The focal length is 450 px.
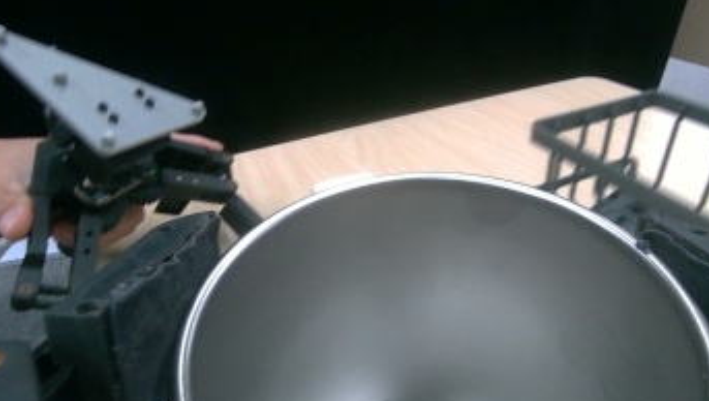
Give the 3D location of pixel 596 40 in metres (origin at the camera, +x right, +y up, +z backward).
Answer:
(0.748, 0.495, -1.338)

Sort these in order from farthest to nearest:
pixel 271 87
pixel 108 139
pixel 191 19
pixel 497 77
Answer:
1. pixel 497 77
2. pixel 271 87
3. pixel 191 19
4. pixel 108 139

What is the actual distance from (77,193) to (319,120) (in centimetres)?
69.2

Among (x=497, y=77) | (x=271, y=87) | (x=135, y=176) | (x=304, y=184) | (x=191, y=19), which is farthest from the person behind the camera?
(x=497, y=77)

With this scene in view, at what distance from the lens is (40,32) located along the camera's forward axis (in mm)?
636

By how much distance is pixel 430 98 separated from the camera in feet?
3.412

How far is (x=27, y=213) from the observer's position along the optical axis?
229 millimetres

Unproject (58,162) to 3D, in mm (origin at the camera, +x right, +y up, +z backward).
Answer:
(-155, 20, -243)

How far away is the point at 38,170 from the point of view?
0.783 ft

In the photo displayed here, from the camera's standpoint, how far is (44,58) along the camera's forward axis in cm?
21.2

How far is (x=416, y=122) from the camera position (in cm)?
47.8

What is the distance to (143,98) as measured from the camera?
0.233 m

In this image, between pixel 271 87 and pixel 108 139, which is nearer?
pixel 108 139

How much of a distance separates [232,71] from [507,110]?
0.497 metres

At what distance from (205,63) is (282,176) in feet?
1.467

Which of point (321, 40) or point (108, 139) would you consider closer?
point (108, 139)

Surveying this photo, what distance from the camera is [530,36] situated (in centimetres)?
111.8

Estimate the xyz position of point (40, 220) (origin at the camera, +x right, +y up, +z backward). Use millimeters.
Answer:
(-155, -10, -229)

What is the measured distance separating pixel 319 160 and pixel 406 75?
0.613 m

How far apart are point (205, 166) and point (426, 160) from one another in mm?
195

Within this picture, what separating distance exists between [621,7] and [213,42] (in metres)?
1.176

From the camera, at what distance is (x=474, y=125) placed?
0.463 m
